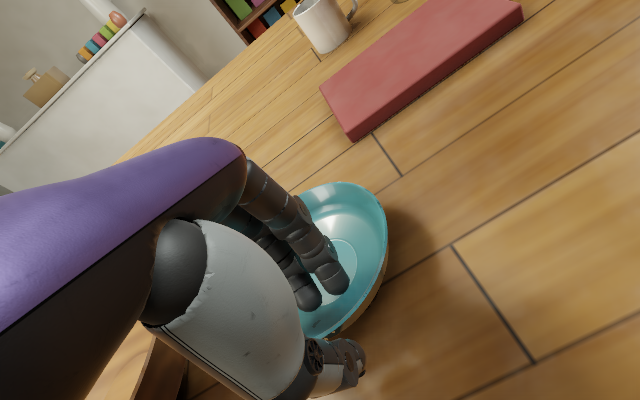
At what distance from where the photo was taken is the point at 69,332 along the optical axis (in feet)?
0.265

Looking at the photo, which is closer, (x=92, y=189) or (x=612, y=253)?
(x=92, y=189)

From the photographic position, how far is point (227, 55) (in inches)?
150.85

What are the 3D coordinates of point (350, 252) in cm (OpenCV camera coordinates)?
(3.2, 5.5, 36.1)

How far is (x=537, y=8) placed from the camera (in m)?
0.427

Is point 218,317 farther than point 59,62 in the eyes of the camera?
No

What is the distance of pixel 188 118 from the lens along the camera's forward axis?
108.7 centimetres

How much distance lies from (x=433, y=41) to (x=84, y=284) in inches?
19.78

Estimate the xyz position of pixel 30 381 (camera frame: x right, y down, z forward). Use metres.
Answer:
(-0.062, 0.039, 0.073)

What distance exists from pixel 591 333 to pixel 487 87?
280 millimetres

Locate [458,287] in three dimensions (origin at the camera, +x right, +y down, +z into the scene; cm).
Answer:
(11.3, 7.1, 28.1)

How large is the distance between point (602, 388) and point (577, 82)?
270 mm

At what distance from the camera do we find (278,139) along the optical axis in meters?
0.631

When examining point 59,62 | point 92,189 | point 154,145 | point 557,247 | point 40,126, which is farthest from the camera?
point 59,62

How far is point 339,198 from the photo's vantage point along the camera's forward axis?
1.271 feet

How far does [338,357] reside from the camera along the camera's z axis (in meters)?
0.204

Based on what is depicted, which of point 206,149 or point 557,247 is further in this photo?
point 557,247

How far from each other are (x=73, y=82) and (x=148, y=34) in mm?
750

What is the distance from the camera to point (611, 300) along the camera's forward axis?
0.722 feet

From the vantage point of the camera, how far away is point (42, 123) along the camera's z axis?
308.4 centimetres

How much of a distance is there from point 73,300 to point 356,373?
0.184 metres

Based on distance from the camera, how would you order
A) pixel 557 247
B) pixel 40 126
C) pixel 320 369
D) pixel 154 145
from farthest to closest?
1. pixel 40 126
2. pixel 154 145
3. pixel 557 247
4. pixel 320 369

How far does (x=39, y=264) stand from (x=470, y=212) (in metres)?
0.310
